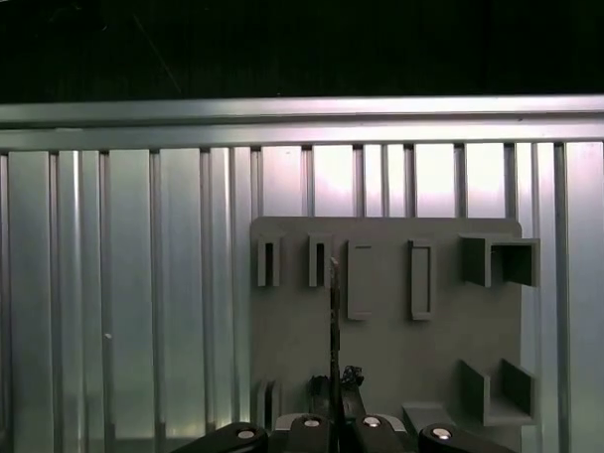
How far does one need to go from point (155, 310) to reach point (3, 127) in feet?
0.606

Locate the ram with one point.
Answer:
(334, 302)

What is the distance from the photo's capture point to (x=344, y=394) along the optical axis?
0.135 meters

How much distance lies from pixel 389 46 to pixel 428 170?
930 millimetres

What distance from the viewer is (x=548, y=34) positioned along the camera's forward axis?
1.101 m

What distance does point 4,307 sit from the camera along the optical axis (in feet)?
1.007

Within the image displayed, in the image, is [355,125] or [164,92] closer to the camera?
[355,125]

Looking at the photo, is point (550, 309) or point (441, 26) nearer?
point (550, 309)

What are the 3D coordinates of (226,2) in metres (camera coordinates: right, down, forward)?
(-0.215, -0.634, 1.107)

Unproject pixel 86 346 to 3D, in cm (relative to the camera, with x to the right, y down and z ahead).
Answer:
(-16.7, 9.3, 30.6)

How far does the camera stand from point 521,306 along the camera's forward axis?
0.969 feet

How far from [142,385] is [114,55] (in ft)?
3.538

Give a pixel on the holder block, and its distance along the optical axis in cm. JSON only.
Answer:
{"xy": [387, 352], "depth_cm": 29.6}

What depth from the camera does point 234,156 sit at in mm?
305

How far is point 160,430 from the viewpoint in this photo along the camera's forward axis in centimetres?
30.7

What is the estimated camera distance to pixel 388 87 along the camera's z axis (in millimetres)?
1093

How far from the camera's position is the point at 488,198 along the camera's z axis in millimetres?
302

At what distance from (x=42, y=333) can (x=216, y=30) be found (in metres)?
1.020
